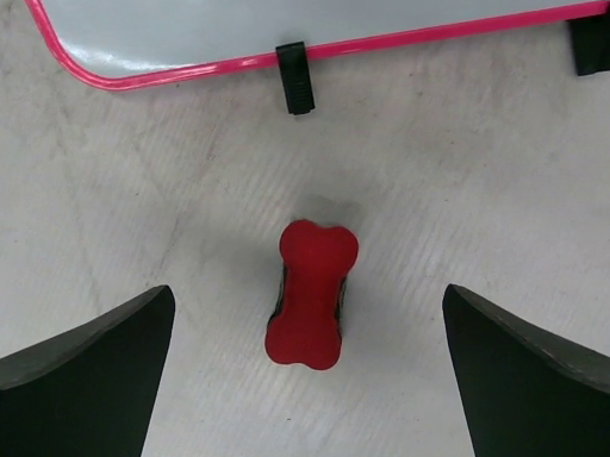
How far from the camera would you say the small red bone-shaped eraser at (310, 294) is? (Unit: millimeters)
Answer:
225 millimetres
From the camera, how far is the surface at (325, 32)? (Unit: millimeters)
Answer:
208 millimetres
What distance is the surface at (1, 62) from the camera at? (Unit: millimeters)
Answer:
249 millimetres
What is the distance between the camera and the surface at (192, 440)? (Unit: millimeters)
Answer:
251 millimetres
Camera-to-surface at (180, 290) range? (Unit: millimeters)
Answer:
248 millimetres
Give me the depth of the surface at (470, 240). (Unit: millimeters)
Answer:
240 millimetres
